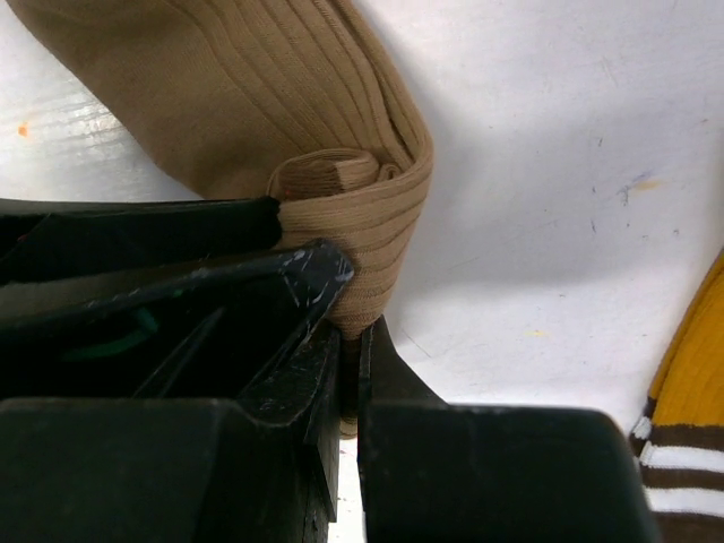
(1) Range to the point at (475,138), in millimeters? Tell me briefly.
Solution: The point at (475,138) sits about 145 mm away.
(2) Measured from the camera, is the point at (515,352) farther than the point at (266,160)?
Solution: Yep
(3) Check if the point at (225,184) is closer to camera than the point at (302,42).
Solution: Nope
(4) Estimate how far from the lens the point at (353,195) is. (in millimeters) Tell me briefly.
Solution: 116 mm, roughly.
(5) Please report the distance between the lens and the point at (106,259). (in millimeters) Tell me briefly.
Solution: That's 113 mm.
